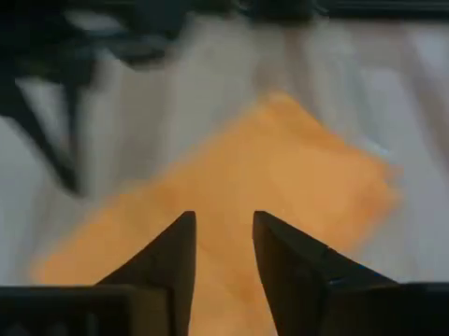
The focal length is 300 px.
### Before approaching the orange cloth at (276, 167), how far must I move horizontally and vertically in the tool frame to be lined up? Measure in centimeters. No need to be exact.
6cm right, 4cm down.

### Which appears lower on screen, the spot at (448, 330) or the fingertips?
The spot at (448, 330).

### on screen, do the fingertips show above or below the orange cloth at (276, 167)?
Below.

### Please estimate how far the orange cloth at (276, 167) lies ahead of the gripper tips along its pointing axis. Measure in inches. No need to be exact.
7in.

